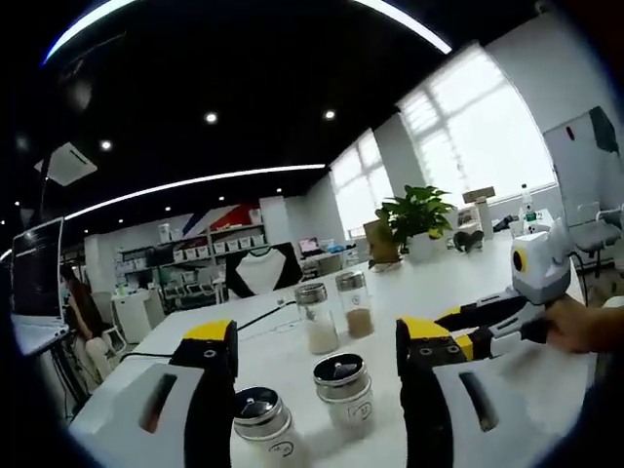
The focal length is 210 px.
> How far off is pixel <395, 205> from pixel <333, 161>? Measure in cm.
About 372.0 cm apart.
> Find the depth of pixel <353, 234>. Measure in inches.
Roughly 166.6 in.
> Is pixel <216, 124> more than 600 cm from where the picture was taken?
No
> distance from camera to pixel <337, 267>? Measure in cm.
I'd say 323.8 cm.
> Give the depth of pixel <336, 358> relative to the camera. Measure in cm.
15.2 cm, roughly.
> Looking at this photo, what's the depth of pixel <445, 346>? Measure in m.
Roughly 0.072 m.
